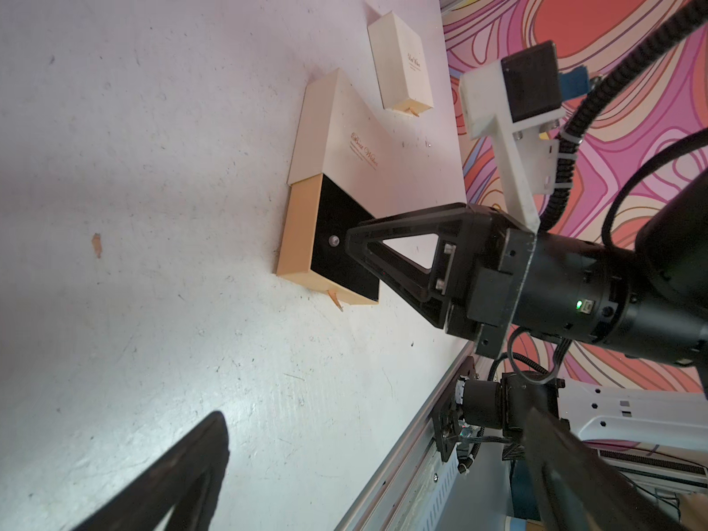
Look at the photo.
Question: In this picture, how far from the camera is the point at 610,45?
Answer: The point at 610,45 lies at roughly 527 mm from the camera.

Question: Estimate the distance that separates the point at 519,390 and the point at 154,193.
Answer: The straight-line distance between the point at 519,390 and the point at 154,193 is 451 mm.

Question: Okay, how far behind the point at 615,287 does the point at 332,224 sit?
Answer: The range offset of the point at 332,224 beyond the point at 615,287 is 60 mm.

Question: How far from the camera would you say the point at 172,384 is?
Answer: Relative to the camera, the point at 172,384 sits at a depth of 152 mm.

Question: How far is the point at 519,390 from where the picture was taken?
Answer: Looking through the camera, the point at 519,390 is about 397 mm away.

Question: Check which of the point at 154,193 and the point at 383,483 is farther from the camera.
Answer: Looking at the point at 154,193 and the point at 383,483, the one further back is the point at 383,483.

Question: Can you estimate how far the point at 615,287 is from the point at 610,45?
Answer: Straight-line distance, the point at 610,45 to the point at 615,287: 646 mm.

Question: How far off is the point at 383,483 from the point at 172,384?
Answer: From the point at 172,384 to the point at 383,483 it is 230 mm.

